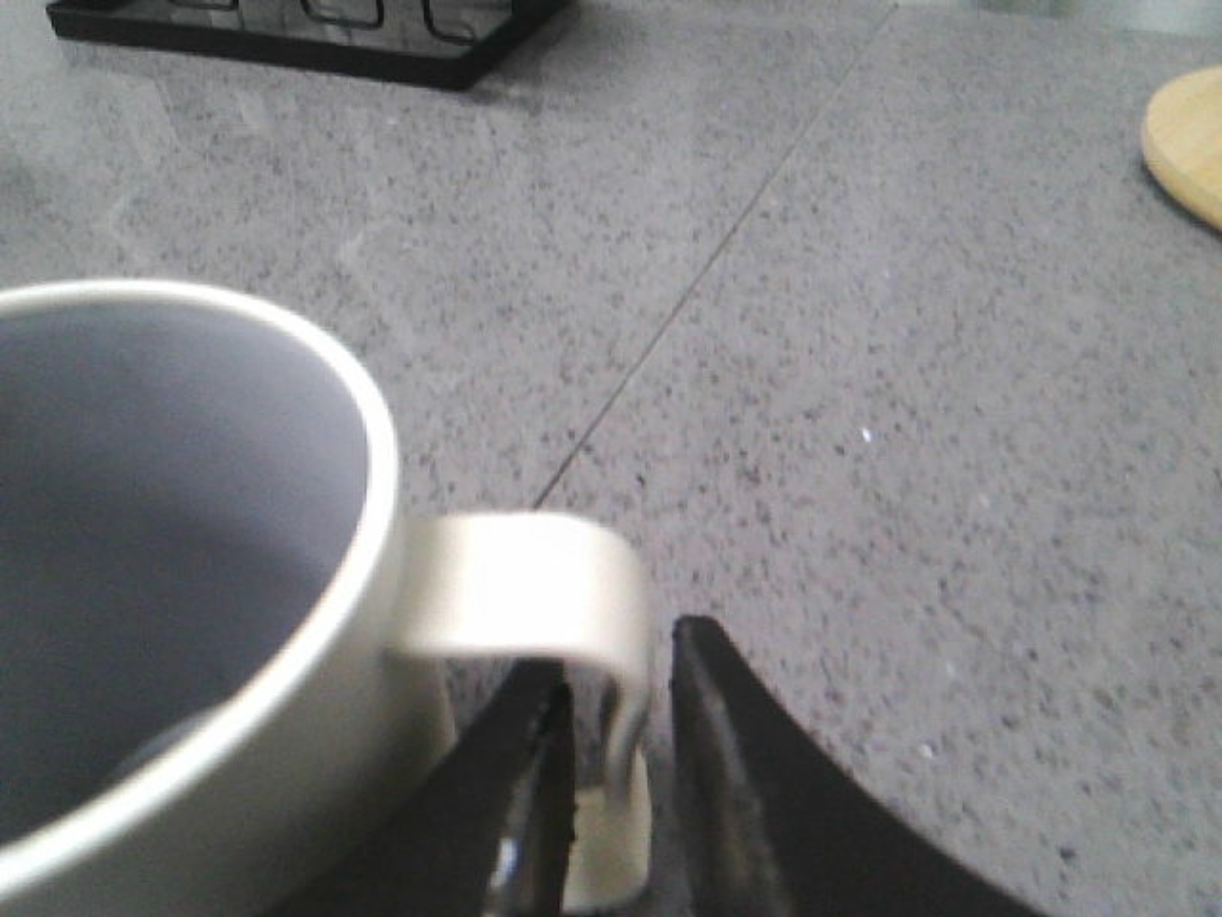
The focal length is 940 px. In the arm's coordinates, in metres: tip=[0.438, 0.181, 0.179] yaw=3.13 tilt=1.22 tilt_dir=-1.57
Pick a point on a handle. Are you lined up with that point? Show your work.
Handle: at (526, 583)
Where the gripper would land if lowered vertically: (629, 694)
Offset right in the picture: about -0.010 m
Offset up in the picture: about -0.004 m
Picture right, in the arm's axes = (cos(yaw), sin(yaw)) = (cos(3.13), sin(3.13)) = (-1.000, 0.012)
Picture up, in the arm's axes = (-sin(yaw), cos(yaw)) = (-0.012, -1.000)
Move = offset right * picture right + offset up * picture up = -0.010 * (-1.000, 0.012) + (-0.004) * (-0.012, -1.000) = (0.010, 0.004) m
New position = tip + move = (0.438, 0.181) + (0.010, 0.004) = (0.448, 0.185) m
Distance to move = sqrt(0.010^2 + 0.004^2) = 0.011 m
Lined up (within 0.02 m)? 0.011 < 0.02, so yes
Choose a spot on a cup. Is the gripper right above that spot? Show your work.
Cup: at (193, 575)
Where the gripper would land if lowered vertically: (629, 694)
Offset right in the picture: about -0.067 m
Offset up in the picture: about 0.029 m
Picture right, in the arm's axes = (cos(yaw), sin(yaw)) = (cos(3.13), sin(3.13)) = (-1.000, 0.012)
Picture up, in the arm's axes = (-sin(yaw), cos(yaw)) = (-0.012, -1.000)
Move = offset right * picture right + offset up * picture up = -0.067 * (-1.000, 0.012) + 0.029 * (-0.012, -1.000) = (0.067, -0.030) m
New position = tip + move = (0.438, 0.181) + (0.067, -0.030) = (0.505, 0.151) m
Distance to move = sqrt(0.067^2 + (-0.030)^2) = 0.073 m
Lined up (within 0.02 m)? 0.073 >= 0.02, so no
